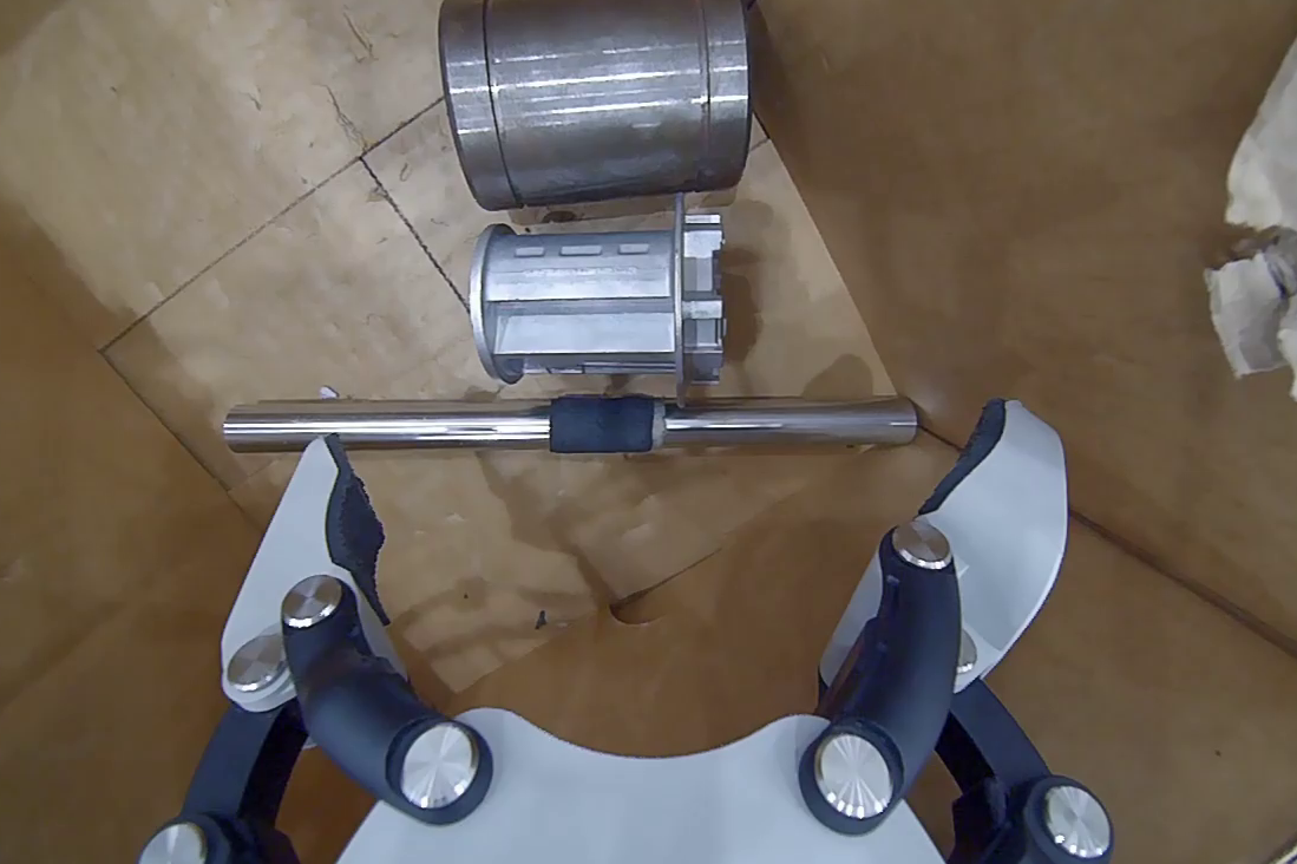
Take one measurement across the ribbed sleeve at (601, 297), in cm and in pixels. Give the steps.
True size ≈ 6.1 cm
Opposite edges: (468, 301), (721, 294)
Size in the image = sqrt((721 - 468)^2 + (301 - 294)^2) = 253 px
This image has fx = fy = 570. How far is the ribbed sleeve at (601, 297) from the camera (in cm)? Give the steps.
Depth = focal length * true size / size in the image = 570 * 6.1 / 253 = 13.7 cm
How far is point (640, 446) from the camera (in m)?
0.178
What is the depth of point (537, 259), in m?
0.141
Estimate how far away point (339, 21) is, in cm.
15.7
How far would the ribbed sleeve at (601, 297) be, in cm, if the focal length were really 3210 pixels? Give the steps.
Depth = focal length * true size / size in the image = 3210 * 6.1 / 253 = 77.4 cm
